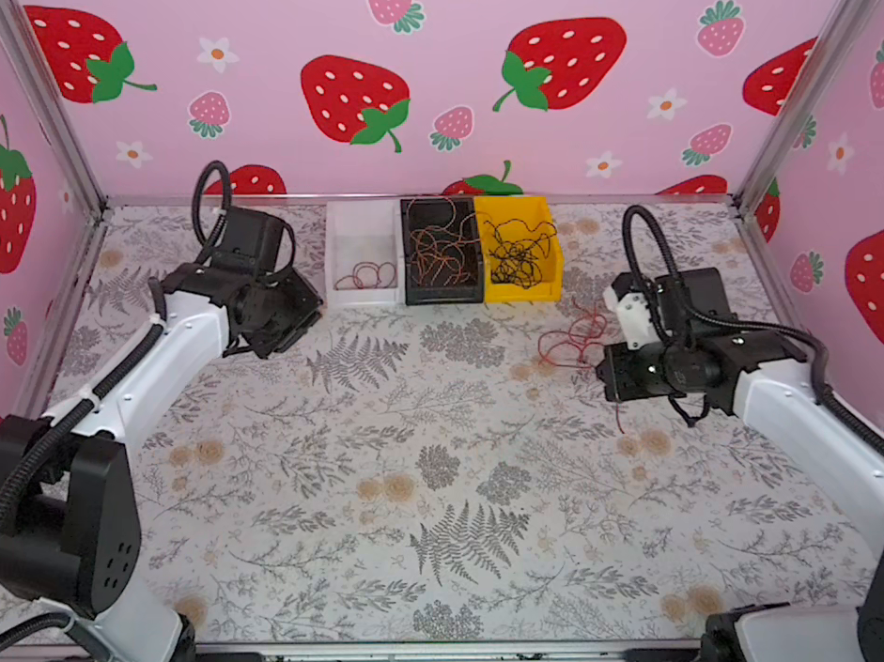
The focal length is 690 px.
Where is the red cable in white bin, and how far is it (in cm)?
(362, 274), 111.1 cm
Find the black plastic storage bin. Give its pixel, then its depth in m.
(440, 238), 1.137 m
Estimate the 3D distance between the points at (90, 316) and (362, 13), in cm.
62.7
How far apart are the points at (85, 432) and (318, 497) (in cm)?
48.1
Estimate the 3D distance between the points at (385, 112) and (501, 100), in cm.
19.0
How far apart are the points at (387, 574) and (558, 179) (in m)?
0.74
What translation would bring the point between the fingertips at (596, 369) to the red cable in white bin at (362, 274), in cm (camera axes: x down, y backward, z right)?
-12.0, -22.5, -31.0
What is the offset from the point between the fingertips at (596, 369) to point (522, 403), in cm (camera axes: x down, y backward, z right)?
6.3, -9.7, -7.5
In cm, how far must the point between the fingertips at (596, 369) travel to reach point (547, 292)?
20.2
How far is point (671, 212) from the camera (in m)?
1.23
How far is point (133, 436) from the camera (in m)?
0.50
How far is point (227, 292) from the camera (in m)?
0.63
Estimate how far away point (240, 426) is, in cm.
96.2
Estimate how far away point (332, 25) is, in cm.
101.5
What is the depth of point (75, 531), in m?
0.45
